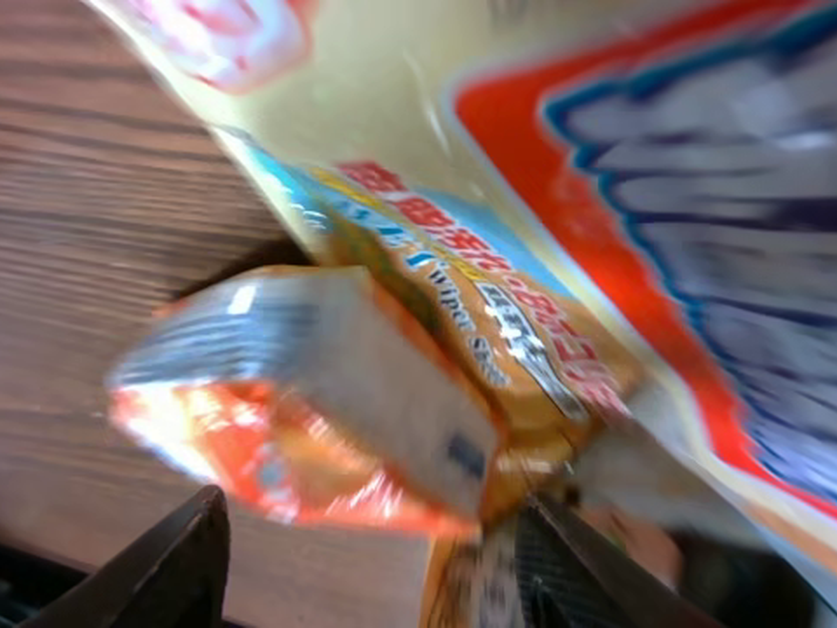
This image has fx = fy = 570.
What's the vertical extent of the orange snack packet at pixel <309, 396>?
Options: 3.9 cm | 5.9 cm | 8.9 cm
3.9 cm
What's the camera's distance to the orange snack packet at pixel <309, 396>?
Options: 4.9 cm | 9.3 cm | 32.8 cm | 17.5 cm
9.3 cm
